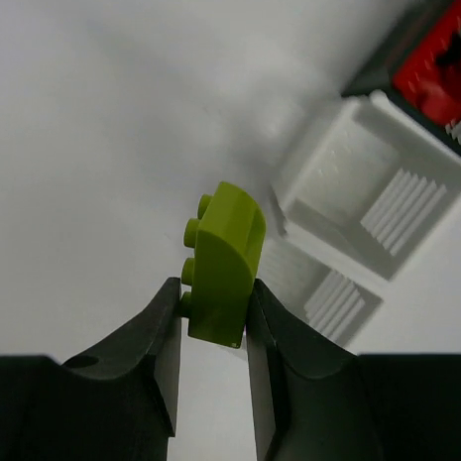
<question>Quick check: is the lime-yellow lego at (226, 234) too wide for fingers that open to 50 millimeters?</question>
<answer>no</answer>
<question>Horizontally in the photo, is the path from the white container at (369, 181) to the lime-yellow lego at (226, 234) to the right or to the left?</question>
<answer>left</answer>
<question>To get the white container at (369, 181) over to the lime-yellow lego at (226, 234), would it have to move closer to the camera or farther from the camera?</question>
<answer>closer</answer>
